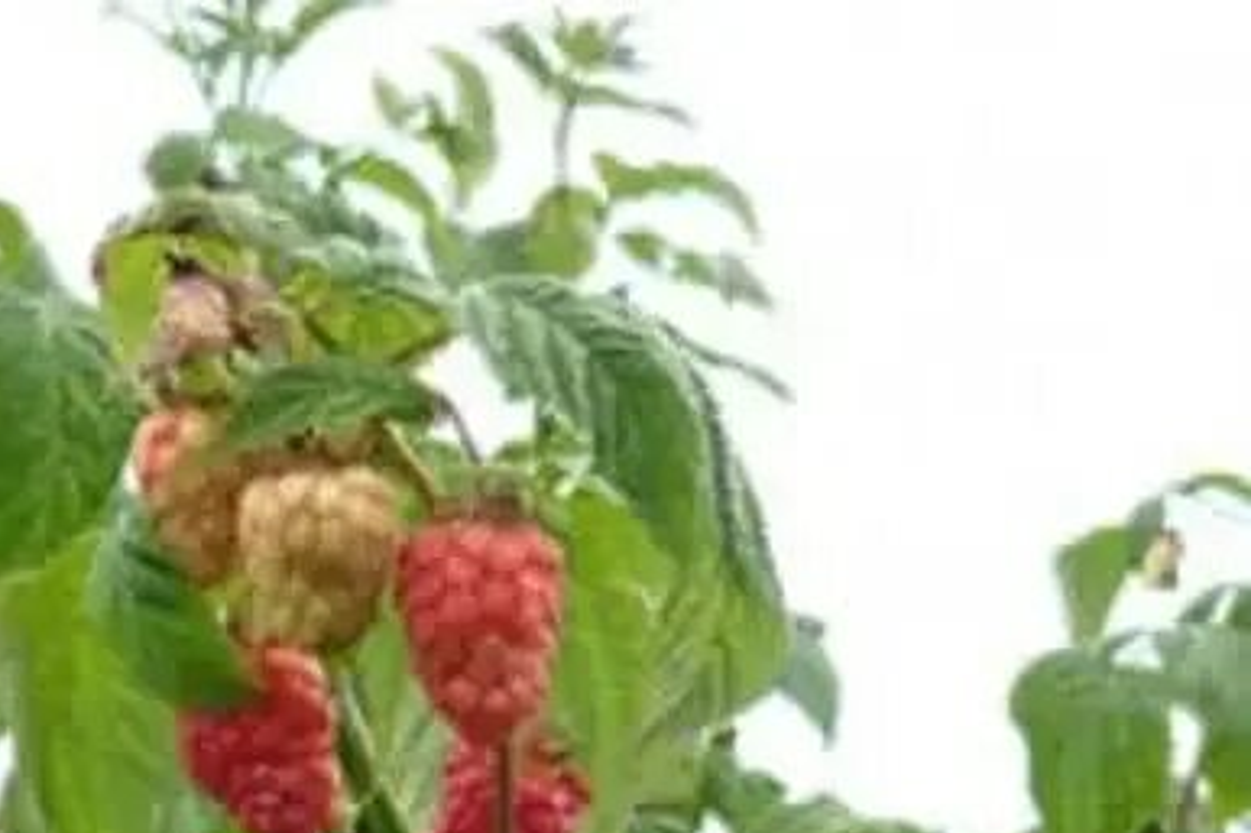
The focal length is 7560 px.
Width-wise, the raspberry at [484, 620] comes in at 18 mm.
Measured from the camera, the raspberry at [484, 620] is 889 mm away.
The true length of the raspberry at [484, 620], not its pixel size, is 27 mm.
